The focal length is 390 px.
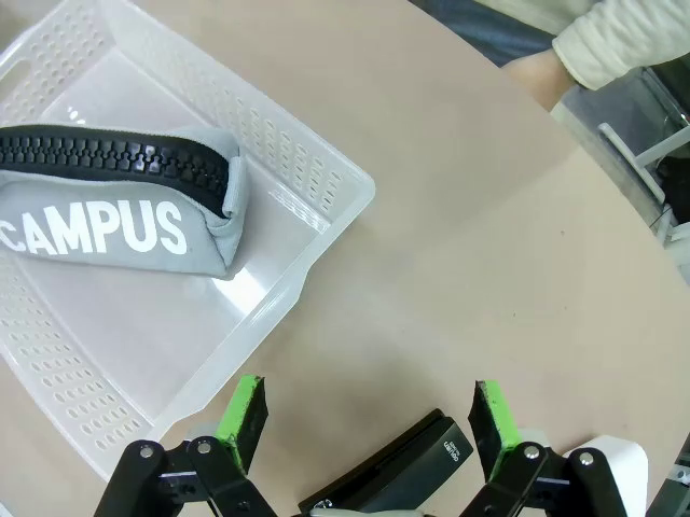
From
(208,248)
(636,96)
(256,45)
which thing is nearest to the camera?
(208,248)

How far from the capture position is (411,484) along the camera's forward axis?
209 mm

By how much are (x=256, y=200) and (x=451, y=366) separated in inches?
6.65

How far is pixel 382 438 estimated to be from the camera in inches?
9.28

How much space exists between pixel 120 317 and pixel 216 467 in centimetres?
20.1

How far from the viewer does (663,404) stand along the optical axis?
231 mm

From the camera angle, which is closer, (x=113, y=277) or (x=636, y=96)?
(x=113, y=277)

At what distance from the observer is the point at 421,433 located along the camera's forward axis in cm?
22.9

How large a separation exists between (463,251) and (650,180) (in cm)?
138.7

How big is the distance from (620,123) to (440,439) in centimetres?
155.9

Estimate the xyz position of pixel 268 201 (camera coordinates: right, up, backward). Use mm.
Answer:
(-46, 46, -257)

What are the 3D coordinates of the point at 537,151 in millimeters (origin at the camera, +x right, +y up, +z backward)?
(155, 93, -268)

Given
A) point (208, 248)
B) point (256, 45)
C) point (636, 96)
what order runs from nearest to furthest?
point (208, 248), point (256, 45), point (636, 96)

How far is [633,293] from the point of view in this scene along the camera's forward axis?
0.811 feet

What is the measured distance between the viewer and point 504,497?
0.243 feet

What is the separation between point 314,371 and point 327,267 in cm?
6.7

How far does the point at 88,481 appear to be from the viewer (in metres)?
0.23

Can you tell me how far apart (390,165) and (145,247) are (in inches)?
6.81

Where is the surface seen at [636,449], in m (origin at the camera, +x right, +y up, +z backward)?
(0.236, -0.141, -0.221)

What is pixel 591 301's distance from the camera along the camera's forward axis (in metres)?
0.25

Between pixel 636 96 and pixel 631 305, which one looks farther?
pixel 636 96

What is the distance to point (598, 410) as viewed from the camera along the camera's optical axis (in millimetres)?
234

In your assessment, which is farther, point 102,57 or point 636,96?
point 636,96
